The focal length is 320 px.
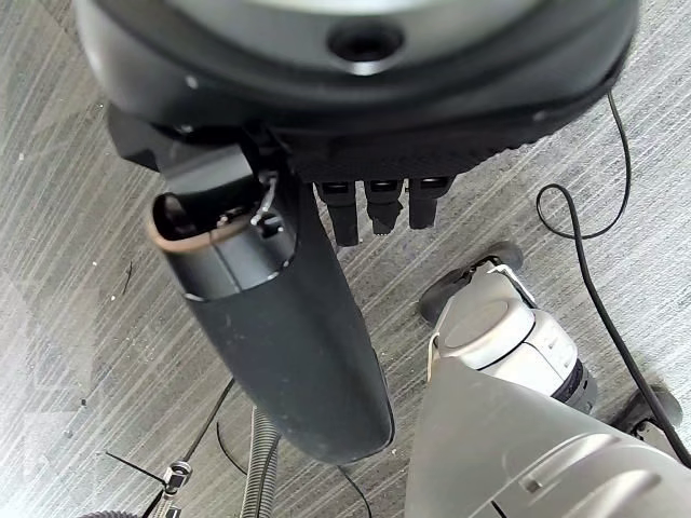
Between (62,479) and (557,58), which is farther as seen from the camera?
(62,479)

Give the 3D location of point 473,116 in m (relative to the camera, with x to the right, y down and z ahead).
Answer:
(0.021, -0.024, 0.051)

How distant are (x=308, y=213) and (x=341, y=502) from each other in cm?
79.8

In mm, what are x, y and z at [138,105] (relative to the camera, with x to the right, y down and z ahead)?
(-32, -26, 51)

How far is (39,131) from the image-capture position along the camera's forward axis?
92.9cm

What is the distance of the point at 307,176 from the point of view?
76 mm

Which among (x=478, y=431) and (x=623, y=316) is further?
(x=623, y=316)

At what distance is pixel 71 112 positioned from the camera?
0.878m

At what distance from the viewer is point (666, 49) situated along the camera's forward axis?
478mm

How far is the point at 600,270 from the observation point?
52.9 cm

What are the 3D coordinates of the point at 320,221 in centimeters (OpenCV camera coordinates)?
(-0.6, -1.3, 8.4)

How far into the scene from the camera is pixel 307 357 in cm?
8.5

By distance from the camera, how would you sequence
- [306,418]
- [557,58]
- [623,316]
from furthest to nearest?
[623,316] > [306,418] > [557,58]

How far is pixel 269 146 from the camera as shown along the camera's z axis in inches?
2.48

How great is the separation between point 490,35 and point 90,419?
4.093 feet

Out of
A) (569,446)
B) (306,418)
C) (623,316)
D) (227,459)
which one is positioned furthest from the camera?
(227,459)

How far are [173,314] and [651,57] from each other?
1.048 meters

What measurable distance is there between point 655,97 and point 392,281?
19.72 inches

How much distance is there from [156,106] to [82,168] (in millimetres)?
1094

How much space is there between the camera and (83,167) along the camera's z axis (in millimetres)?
877

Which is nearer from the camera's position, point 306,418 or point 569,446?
point 306,418

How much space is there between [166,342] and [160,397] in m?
0.150

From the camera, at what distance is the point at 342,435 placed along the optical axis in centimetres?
10.8
